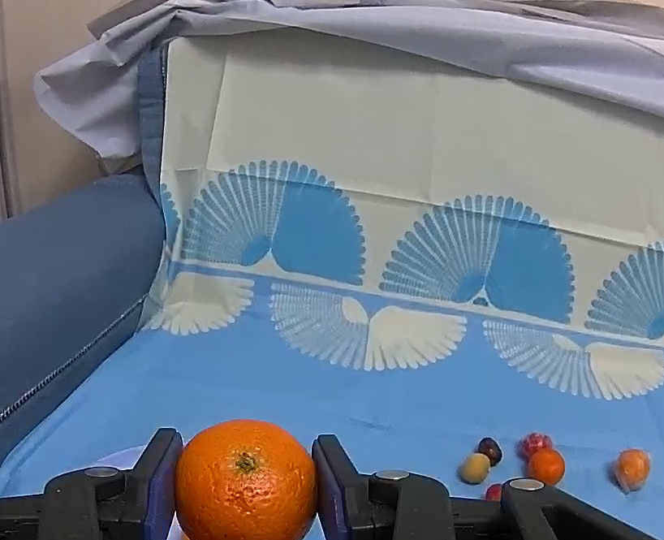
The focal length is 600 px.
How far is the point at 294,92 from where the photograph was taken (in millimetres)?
845

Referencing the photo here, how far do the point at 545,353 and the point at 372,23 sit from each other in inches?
19.72

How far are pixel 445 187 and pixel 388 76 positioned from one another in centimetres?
17.2

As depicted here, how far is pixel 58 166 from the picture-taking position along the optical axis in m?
1.168

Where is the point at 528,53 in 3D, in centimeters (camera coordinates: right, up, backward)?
(27.5, 29.5, -76.5)

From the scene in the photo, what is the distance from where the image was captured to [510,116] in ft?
2.630

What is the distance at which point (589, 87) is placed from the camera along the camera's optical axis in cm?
75.9

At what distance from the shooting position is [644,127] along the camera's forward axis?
0.767 m

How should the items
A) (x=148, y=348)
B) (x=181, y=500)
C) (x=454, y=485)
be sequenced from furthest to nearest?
(x=148, y=348)
(x=454, y=485)
(x=181, y=500)

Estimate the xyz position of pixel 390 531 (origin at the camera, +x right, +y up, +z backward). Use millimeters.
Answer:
(11, -43, -95)

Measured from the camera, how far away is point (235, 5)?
0.839 meters

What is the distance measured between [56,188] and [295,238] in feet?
2.059

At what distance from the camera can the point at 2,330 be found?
0.524 metres

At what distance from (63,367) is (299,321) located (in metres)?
0.330

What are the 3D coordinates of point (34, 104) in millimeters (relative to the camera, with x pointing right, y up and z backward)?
(-612, 358, -1131)

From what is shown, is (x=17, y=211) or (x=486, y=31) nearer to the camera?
(x=486, y=31)

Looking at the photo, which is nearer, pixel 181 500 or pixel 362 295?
pixel 181 500

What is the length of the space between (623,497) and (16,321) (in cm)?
63.1

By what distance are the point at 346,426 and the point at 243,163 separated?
1.385 feet

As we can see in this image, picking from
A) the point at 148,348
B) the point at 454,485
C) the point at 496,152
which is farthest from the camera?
the point at 496,152

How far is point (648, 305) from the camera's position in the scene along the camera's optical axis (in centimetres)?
80.5

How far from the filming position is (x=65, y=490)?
0.275 feet
